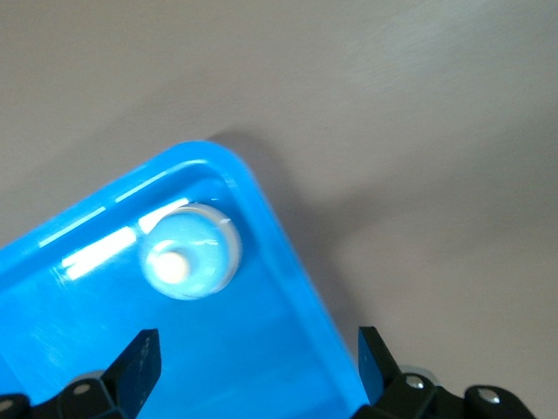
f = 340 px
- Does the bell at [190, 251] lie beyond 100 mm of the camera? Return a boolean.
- True
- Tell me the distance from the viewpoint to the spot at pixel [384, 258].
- 228 mm
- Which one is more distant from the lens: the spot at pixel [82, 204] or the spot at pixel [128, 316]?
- The spot at pixel [128, 316]
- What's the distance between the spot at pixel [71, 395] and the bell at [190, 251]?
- 108 mm
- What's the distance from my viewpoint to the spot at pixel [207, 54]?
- 218 mm
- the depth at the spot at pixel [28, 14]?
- 228 mm
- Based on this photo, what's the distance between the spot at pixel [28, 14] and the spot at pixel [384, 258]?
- 293 mm
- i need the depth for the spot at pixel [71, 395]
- 100 mm
